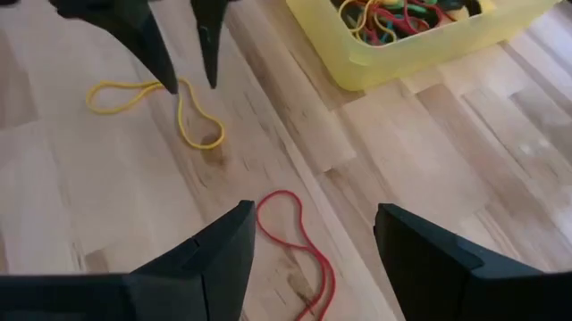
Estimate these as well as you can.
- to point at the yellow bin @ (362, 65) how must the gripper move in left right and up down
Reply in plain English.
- The lateral and vertical move bringing the gripper in line with the yellow bin is 1.8in to the right and 1.8in up.
